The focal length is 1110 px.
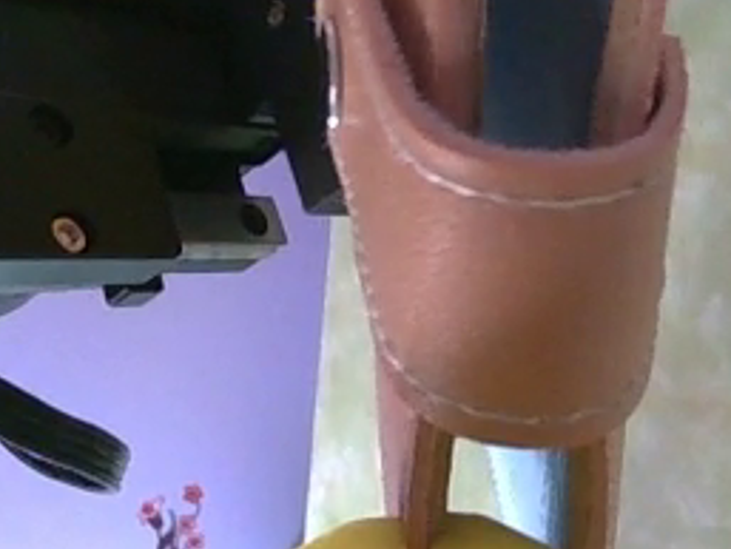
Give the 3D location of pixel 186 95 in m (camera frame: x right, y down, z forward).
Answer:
(-0.028, -0.028, 0.170)

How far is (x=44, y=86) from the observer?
15.0 centimetres

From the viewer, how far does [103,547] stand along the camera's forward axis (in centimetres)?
70.0

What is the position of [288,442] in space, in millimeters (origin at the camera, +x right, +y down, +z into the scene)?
(-49, 106, 735)

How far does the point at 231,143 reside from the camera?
178mm

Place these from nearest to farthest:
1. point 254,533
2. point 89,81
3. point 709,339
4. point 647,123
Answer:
point 647,123 < point 89,81 < point 709,339 < point 254,533

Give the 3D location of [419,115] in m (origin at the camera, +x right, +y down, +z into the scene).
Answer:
(0.004, -0.011, 0.076)

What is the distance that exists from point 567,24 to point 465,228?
0.017m

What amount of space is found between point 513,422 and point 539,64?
0.089 ft

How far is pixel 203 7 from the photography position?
176mm

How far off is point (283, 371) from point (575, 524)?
63.3 cm

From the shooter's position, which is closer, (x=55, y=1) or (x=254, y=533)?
(x=55, y=1)

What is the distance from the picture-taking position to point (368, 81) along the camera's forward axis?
79 millimetres

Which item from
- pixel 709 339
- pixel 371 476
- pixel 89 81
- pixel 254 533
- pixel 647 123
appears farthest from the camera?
pixel 254 533

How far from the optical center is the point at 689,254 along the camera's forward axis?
34.8 centimetres

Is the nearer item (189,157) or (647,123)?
(647,123)

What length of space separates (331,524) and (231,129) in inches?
18.72

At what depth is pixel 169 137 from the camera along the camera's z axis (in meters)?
0.169

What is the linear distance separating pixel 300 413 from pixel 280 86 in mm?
577

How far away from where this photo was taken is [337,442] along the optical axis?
0.629 m

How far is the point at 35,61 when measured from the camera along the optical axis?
0.151 metres

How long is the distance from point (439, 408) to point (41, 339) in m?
0.618
